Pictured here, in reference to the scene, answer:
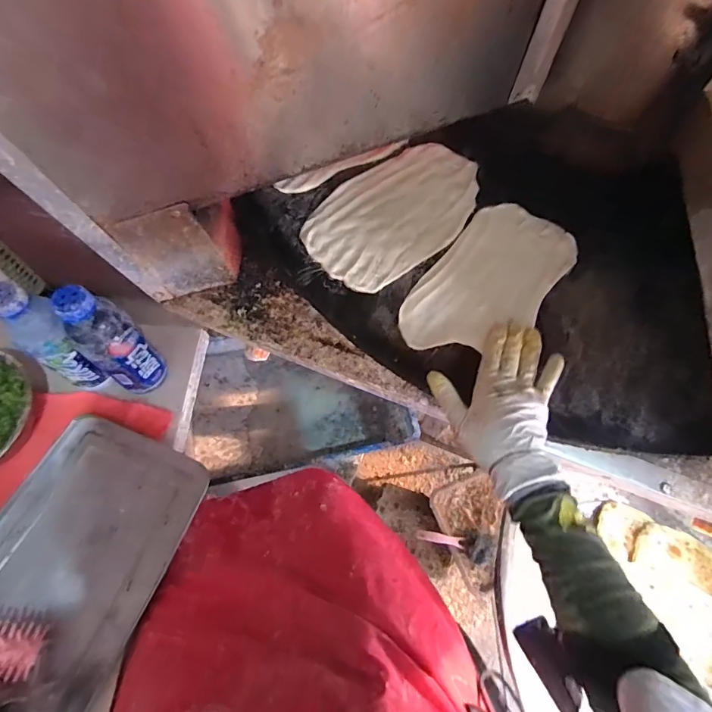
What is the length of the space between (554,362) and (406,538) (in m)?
0.793

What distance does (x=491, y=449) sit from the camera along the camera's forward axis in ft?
1.352

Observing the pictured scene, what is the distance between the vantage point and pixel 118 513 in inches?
21.94

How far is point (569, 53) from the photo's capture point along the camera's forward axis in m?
0.446

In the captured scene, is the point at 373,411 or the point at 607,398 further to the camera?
the point at 373,411

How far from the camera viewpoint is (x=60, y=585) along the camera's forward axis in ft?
1.728

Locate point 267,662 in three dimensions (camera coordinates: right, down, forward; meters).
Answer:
(-0.098, 0.336, 0.468)

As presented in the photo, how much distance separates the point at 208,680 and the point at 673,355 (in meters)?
0.638

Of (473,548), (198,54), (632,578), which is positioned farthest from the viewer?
(473,548)

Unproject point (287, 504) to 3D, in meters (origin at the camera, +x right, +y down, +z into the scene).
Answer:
(-0.101, 0.219, 0.627)

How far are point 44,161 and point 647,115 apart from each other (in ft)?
1.911

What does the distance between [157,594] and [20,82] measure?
545 mm

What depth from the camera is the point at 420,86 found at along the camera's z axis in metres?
0.424

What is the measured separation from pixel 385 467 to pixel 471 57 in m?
1.157

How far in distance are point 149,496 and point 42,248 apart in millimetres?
1227

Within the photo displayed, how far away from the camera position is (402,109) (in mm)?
440

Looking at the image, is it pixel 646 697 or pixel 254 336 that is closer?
pixel 646 697

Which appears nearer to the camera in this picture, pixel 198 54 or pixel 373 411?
pixel 198 54

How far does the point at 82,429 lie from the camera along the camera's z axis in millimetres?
612

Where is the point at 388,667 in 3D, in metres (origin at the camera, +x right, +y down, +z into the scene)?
(0.032, 0.312, 0.427)

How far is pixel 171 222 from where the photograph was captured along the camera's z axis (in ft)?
1.545

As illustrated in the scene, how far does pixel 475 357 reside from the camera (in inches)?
19.85

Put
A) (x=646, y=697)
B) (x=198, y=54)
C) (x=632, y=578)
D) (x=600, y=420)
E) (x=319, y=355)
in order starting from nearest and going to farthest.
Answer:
(x=646, y=697), (x=198, y=54), (x=600, y=420), (x=319, y=355), (x=632, y=578)
